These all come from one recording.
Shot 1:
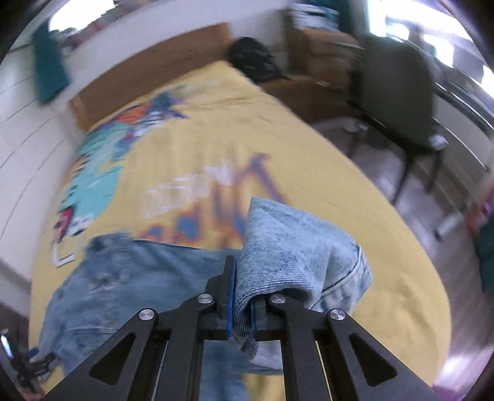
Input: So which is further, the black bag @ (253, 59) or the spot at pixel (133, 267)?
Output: The black bag @ (253, 59).
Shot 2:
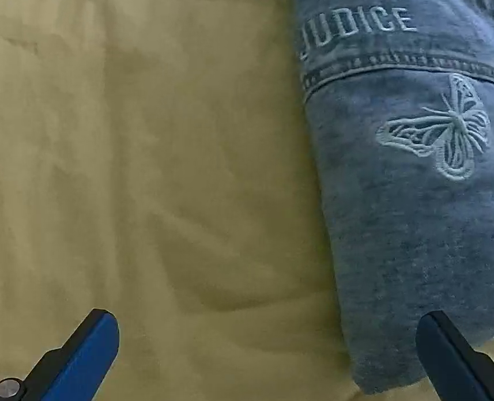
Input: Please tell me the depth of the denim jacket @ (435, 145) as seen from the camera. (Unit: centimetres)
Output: Approximately 14.2 centimeters.
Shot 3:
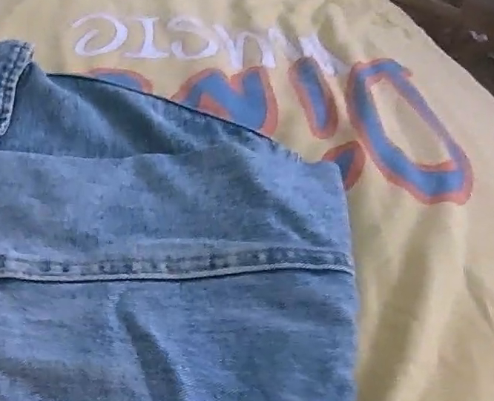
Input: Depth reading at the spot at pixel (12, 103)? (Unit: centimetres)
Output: Approximately 27.6 centimeters.
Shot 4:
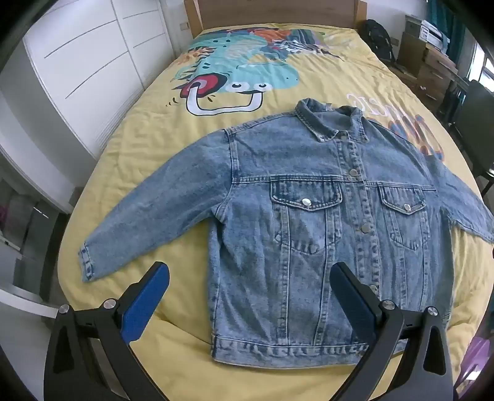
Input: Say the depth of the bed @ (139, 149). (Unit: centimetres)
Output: Approximately 45.6 centimeters.
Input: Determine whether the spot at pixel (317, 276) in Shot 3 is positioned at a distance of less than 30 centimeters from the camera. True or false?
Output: True.
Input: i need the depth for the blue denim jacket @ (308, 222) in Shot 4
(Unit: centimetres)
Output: Approximately 30.2 centimeters.
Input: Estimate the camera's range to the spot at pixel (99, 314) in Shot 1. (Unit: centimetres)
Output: Approximately 27.3 centimeters.
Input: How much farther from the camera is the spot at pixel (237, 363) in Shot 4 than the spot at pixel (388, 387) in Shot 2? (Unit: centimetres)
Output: 6.7 centimeters.
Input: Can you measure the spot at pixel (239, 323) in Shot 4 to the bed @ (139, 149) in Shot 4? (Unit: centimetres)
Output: Approximately 49.3 centimeters.
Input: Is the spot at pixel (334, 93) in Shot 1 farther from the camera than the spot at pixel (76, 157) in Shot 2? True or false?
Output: True.
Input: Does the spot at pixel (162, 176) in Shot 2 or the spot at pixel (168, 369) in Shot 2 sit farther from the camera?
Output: The spot at pixel (162, 176) in Shot 2.
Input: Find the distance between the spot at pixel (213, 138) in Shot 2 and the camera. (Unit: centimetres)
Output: Approximately 18.8 centimeters.
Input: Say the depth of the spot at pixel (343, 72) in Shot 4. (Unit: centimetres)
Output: Approximately 59.1 centimeters.
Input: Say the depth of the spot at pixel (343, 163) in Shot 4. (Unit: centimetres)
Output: Approximately 34.3 centimeters.
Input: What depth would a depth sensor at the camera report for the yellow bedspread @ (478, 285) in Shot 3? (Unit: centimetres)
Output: Approximately 26.1 centimeters.
